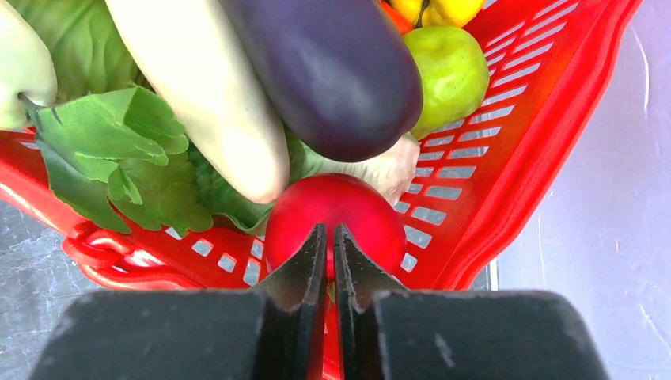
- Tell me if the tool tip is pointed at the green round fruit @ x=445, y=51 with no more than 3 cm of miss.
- no
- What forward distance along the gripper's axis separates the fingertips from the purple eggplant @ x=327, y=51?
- 6.2 cm ahead.
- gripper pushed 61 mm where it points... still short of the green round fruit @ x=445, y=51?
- yes
